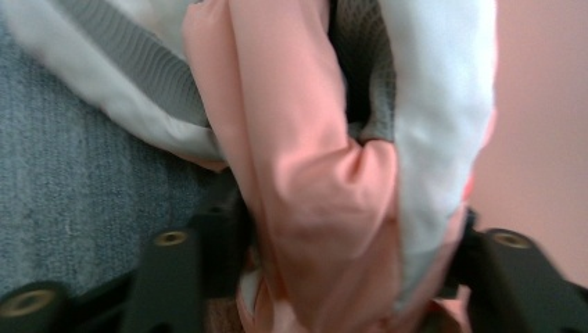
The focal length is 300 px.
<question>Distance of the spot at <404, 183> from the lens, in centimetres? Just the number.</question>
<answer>6.9</answer>
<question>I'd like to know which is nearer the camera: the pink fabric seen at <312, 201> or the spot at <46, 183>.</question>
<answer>pink fabric seen at <312, 201></answer>
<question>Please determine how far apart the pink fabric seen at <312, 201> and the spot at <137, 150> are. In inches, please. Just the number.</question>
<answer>3.3</answer>
